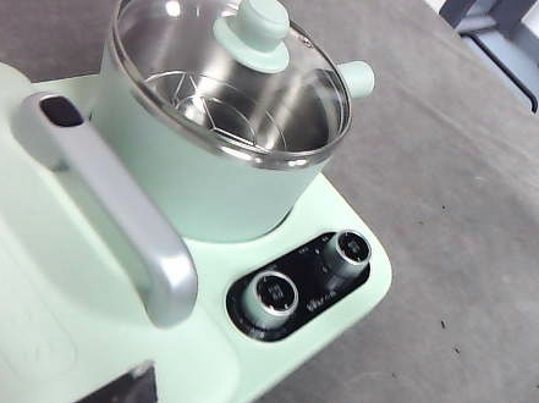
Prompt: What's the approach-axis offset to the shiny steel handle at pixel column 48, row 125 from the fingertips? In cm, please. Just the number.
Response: 18.1

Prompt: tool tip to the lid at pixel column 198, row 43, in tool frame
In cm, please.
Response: 11.3 left, 6.7 up, 32.7 forward

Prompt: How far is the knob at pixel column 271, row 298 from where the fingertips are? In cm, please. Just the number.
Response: 23.3

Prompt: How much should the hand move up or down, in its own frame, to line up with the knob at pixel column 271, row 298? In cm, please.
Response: 8.3 down

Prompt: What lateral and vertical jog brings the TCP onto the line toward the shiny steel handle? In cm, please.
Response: 15.5 left, 2.9 up

